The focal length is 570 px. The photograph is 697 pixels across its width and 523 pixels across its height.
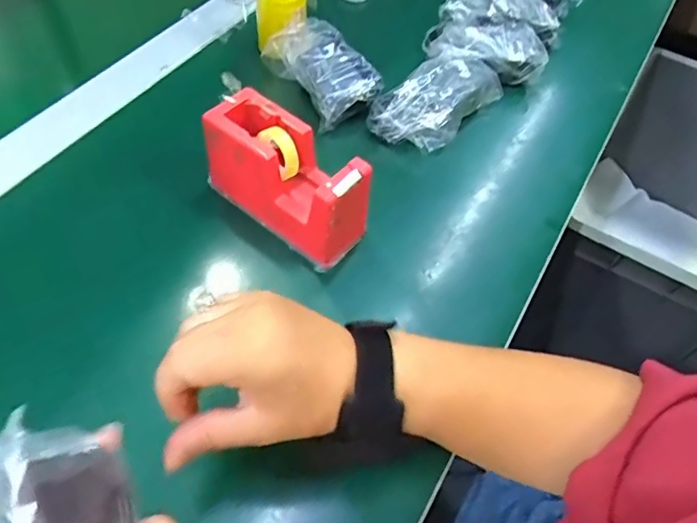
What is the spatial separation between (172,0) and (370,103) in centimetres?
77.1

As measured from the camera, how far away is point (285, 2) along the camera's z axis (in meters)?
0.55

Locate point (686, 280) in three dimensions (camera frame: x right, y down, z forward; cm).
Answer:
(33.6, 1.9, 56.4)

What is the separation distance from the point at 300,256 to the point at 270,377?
7.24 inches

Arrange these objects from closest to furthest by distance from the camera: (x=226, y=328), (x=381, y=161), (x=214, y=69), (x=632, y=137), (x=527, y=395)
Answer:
(x=226, y=328) → (x=527, y=395) → (x=381, y=161) → (x=214, y=69) → (x=632, y=137)

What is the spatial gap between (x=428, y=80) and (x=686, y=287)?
330mm

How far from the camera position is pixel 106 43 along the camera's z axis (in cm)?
103.2

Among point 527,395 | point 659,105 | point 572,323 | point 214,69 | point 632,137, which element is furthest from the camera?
point 632,137

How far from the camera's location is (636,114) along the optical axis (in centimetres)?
101.2

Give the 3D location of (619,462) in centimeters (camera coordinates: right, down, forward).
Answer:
(14.2, 10.6, 29.8)

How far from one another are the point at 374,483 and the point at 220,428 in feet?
0.38

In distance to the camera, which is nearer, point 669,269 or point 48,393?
point 48,393

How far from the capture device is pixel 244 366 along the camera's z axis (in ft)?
0.85

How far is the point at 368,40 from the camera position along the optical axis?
30.25 inches

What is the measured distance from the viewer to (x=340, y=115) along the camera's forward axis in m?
0.52

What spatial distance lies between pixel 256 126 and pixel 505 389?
26.3cm

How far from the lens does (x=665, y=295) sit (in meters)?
0.59

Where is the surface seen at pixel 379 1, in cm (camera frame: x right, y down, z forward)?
(4.3, -35.7, 77.9)

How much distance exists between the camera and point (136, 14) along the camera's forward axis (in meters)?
1.06

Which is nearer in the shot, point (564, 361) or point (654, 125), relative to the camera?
point (564, 361)

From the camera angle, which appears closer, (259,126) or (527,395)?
(527,395)

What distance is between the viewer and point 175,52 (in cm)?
57.2

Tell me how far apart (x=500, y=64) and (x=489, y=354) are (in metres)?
0.35
